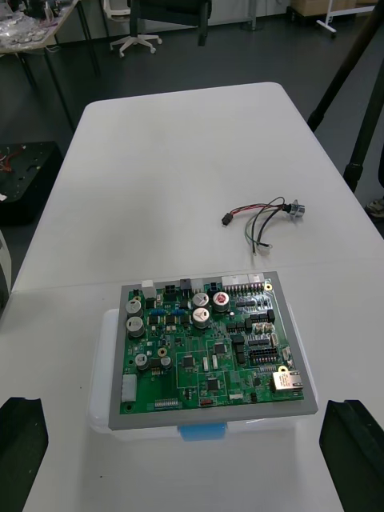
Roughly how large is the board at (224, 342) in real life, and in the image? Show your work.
Real size ≈ 17.1 cm
Edges: (124, 349), (286, 339)
Apparent size = √((286 − 124)² + (349 − 339)²) = 162 px
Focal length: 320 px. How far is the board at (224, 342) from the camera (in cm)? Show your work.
Distance from the camera = focal length × real size / apparent size = 320 × 17.1 / 162 = 33.8 cm
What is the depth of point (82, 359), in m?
0.479
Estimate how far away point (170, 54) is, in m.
3.742
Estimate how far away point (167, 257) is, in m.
0.608
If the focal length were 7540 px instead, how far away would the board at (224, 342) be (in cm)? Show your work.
Distance from the camera = focal length × real size / apparent size = 7540 × 17.1 / 162 = 795.9 cm
